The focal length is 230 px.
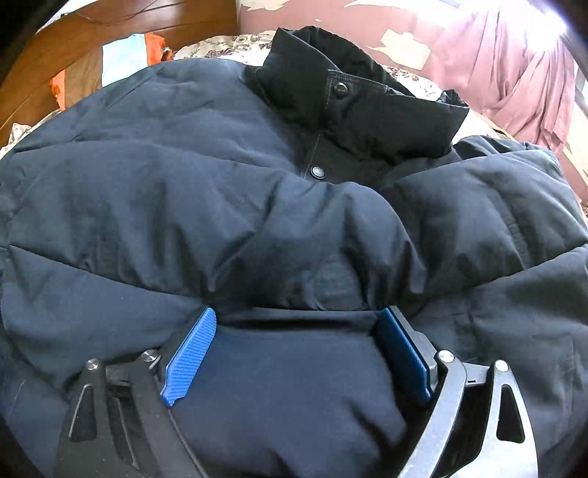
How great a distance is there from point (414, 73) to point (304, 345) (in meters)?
1.053

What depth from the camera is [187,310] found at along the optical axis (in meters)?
0.090

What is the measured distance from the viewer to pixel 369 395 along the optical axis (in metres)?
0.066

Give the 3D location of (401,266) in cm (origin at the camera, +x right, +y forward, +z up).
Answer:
(5.0, 10.0, -0.8)

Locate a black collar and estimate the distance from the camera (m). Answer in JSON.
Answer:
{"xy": [352, 99], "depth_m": 0.144}

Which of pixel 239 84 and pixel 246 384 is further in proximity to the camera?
pixel 239 84

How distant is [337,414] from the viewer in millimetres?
60

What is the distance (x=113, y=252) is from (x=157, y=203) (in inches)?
1.19

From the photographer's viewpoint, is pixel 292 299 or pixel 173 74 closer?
pixel 292 299

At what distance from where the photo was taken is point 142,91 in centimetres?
10.5

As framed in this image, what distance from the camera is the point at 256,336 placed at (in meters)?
0.097

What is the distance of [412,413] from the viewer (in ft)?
0.179

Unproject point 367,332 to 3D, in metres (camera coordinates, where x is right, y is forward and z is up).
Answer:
(0.034, 0.098, -0.039)

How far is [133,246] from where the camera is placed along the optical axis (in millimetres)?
81

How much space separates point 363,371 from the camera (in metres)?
0.076

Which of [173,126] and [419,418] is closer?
[419,418]

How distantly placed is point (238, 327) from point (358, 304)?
0.056 m

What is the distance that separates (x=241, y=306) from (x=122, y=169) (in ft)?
0.305
